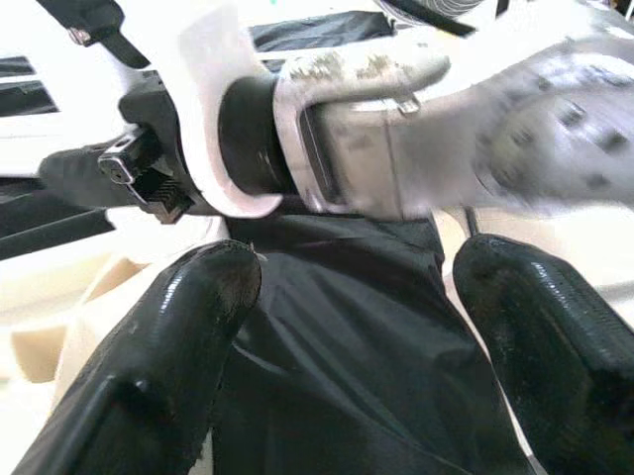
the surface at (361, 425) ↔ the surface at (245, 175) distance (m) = 0.173
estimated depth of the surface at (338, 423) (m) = 0.232
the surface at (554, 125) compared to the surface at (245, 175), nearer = surface at (554, 125)
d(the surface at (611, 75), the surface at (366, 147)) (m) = 0.058
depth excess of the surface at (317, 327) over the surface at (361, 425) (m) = 0.044
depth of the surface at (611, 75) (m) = 0.089
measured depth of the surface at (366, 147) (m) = 0.112
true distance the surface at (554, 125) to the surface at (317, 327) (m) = 0.208
